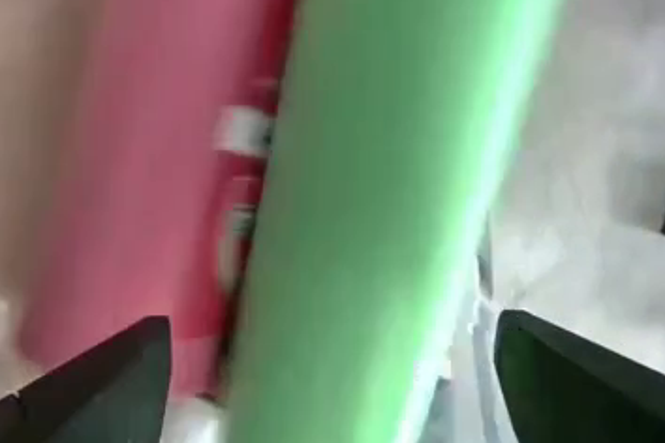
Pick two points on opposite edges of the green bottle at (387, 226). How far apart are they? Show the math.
True span ≈ 4.9 cm
Opposite edges: (261, 199), (478, 246)
Span in the image = √((478 − 261)² + (246 − 199)²) = 222 px
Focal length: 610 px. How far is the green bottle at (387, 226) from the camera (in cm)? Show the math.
Distance from the camera = focal length × true span ÷ span in the image = 610 × 4.9 ÷ 222 = 13.5 cm
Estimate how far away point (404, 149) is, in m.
0.120
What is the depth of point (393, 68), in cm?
11.6
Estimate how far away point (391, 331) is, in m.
0.133
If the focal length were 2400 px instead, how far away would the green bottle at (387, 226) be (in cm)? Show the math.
Distance from the camera = focal length × true span ÷ span in the image = 2400 × 4.9 ÷ 222 = 53.0 cm
